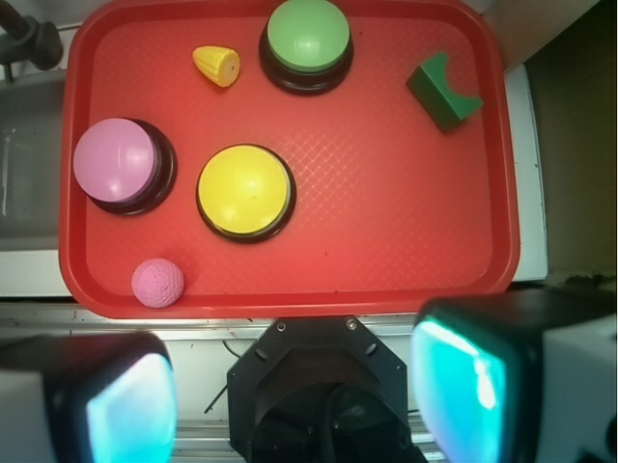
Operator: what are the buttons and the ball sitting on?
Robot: They're on a red tray with a raised rim.
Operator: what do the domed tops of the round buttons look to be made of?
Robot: Coloured plastic
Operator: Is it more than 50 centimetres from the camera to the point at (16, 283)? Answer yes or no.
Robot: No.
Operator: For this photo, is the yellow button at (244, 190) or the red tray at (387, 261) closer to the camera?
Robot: The yellow button.
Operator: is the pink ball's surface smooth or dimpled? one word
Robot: Dimpled
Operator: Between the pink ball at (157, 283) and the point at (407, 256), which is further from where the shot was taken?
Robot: The point at (407, 256).
